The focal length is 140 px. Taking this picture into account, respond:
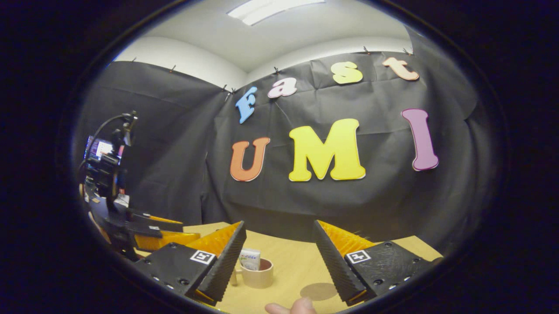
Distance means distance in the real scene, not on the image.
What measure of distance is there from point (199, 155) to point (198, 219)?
643 millimetres

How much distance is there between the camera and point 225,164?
1011 millimetres

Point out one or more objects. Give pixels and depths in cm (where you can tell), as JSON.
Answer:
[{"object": "toothpaste", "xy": [250, 258], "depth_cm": 24.2}, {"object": "coaster", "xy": [319, 291]}]

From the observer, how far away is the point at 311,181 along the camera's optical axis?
1.988 ft

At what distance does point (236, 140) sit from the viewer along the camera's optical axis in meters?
1.014

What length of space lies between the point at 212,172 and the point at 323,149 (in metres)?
0.880

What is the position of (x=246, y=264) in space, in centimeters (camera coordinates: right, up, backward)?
(-8.0, -27.9, -23.9)

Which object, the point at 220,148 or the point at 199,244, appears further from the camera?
the point at 220,148

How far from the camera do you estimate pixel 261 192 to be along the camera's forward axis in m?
0.727

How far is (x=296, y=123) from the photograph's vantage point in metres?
0.750

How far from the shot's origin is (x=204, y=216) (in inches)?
38.63

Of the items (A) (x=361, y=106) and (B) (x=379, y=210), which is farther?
(A) (x=361, y=106)

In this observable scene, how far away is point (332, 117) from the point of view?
2.074 feet

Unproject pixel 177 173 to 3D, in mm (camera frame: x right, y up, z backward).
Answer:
(-849, -113, -920)

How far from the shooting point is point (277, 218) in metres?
0.628

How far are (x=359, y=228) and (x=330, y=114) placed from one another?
0.617 m

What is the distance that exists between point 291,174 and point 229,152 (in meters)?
0.603

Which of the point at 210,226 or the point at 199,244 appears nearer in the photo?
the point at 199,244
